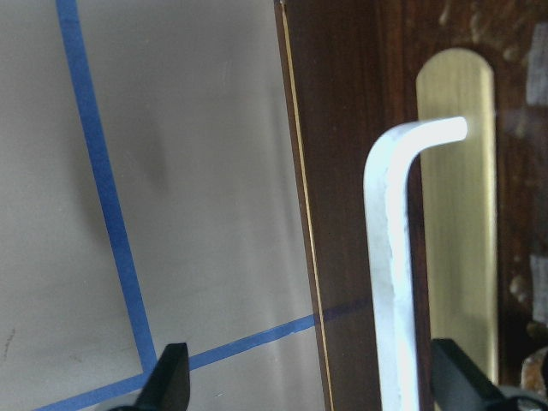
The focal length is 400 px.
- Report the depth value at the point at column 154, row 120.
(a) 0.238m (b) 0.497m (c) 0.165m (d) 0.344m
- a
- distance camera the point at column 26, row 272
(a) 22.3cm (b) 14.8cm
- a
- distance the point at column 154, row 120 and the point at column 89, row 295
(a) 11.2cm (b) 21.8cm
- a
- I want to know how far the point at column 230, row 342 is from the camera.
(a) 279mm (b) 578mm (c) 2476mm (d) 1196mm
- a
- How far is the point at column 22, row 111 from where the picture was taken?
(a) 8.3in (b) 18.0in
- a
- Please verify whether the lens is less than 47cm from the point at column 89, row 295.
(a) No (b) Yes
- b
